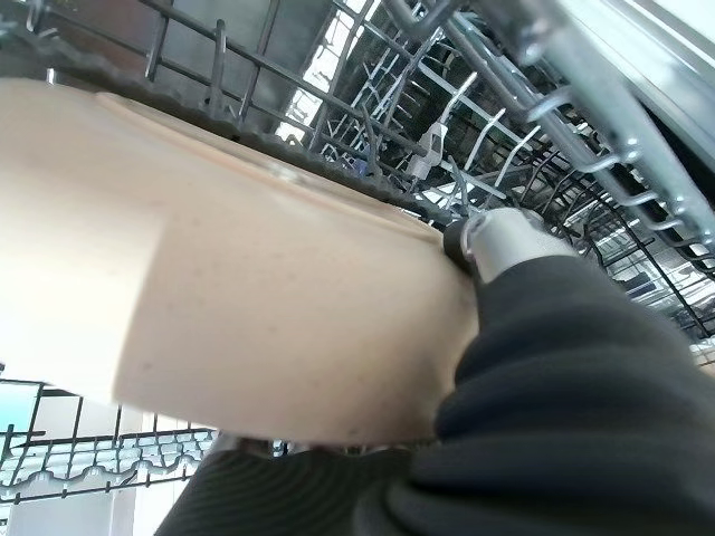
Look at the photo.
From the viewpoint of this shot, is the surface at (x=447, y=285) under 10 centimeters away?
Yes.
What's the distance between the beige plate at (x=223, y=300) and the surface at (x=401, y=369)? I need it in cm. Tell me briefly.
About 4.1 centimeters.
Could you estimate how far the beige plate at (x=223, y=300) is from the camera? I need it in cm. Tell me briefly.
Maybe 6.5 centimeters.
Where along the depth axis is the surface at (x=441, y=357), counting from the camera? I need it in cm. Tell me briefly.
Somewhere near 8.1 centimeters.
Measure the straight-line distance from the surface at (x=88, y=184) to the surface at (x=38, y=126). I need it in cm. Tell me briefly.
Just about 1.6 centimeters.
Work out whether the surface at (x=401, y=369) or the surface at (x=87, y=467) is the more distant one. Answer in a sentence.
The surface at (x=87, y=467) is further.
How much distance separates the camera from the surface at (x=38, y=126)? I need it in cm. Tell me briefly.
Close to 6.3 centimeters.
